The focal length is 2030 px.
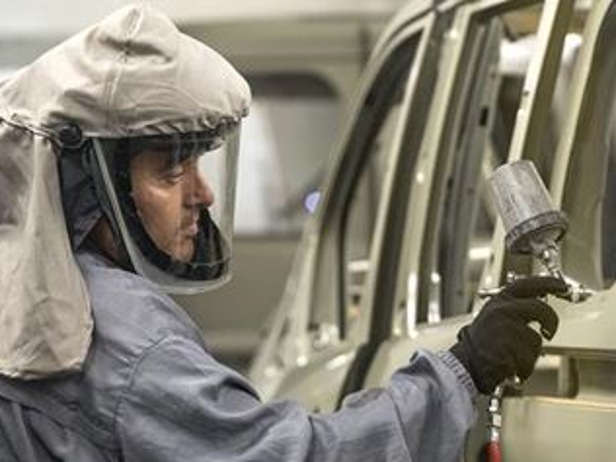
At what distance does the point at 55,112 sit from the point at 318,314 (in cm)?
310

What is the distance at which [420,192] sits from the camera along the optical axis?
5.09 m

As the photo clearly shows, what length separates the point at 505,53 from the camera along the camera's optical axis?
5963 mm

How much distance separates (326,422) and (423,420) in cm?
17

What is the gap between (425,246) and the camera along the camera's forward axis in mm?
5063

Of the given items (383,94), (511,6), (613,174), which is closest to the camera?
(511,6)

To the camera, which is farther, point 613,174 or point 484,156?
point 613,174

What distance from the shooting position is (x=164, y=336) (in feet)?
11.0

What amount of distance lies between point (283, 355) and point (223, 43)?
553 centimetres

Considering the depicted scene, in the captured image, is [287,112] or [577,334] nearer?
[577,334]

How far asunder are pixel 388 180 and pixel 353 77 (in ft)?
21.2

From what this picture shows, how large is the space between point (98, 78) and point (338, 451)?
0.74 m

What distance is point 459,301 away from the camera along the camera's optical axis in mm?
5188

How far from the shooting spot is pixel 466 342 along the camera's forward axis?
3570 mm

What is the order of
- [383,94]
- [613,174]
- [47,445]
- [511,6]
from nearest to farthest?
[47,445], [511,6], [383,94], [613,174]

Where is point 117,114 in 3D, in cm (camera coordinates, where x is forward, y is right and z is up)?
(340, -32, 20)

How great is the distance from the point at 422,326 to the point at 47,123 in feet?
5.75

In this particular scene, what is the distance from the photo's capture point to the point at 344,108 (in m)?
12.0

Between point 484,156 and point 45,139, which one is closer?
point 45,139

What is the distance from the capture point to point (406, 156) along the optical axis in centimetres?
546

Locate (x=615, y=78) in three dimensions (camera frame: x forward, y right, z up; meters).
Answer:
(4.30, 0.65, 0.32)

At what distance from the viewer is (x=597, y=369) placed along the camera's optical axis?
3.96 metres

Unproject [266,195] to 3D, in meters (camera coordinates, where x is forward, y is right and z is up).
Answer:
(12.51, -0.26, 0.22)
